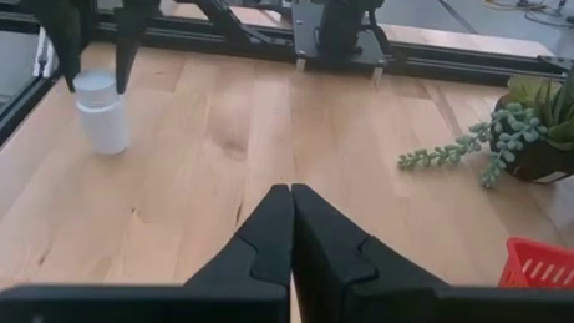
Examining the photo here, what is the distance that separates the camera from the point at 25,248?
0.929 ft

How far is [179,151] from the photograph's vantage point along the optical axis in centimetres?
39.2

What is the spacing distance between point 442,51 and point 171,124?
430 millimetres

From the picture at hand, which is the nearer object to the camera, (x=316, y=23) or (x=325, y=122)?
(x=325, y=122)

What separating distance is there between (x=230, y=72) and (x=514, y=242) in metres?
0.368

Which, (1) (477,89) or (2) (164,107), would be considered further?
(1) (477,89)

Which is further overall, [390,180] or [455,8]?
[455,8]

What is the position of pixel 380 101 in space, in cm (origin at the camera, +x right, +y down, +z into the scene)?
(11.7, -7.6, 52.2)

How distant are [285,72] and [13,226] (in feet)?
1.203

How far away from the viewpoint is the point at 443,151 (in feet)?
1.443

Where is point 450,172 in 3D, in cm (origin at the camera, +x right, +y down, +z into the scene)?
(16.7, 1.1, 43.4)

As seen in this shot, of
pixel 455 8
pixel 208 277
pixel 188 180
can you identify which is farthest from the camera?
pixel 455 8

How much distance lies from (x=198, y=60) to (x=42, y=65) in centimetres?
19.3

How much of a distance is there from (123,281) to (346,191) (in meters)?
0.209

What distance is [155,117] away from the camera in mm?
427

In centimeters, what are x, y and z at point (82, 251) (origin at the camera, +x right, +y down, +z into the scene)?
(-15.2, 6.7, 29.1)

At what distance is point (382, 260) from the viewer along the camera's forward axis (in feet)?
0.226

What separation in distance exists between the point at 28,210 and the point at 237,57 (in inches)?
13.28

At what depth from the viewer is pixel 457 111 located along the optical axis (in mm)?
531

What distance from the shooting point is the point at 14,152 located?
354mm

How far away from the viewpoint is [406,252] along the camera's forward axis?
0.343 meters

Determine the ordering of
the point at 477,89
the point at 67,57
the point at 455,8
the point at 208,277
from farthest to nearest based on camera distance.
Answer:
the point at 455,8, the point at 477,89, the point at 67,57, the point at 208,277

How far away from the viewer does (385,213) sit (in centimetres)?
37.2
